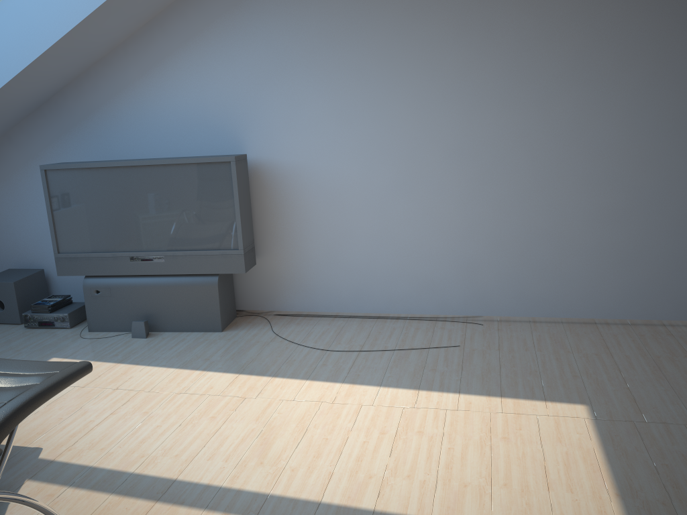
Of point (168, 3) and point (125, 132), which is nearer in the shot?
point (168, 3)

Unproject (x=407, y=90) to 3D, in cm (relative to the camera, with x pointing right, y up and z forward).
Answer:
(50, 130, 465)

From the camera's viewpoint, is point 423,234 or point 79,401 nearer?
point 79,401

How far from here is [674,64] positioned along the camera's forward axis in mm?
4189

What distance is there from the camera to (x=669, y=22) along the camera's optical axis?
4139mm

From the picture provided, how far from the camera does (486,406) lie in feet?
11.4

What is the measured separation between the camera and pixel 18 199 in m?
5.71

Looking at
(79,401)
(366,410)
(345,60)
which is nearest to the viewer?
(366,410)

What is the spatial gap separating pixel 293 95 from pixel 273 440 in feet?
9.31

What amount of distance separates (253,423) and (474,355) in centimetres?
168

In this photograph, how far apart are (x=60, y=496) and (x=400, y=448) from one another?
5.47 feet

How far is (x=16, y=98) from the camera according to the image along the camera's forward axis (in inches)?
198

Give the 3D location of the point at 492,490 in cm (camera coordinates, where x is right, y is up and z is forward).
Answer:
(67, -106, 270)

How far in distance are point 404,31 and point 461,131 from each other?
0.88 m

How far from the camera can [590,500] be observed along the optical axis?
2590 mm

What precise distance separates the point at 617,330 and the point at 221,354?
3.02 metres

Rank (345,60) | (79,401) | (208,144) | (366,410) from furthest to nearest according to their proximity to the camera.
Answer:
(208,144)
(345,60)
(79,401)
(366,410)

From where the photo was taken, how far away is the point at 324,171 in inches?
195

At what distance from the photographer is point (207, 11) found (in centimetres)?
487

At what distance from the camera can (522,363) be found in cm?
405

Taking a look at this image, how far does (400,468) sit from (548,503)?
69 centimetres

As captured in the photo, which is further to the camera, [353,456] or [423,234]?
[423,234]

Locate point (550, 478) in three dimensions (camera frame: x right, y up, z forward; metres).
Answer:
(0.96, -1.03, 2.76)
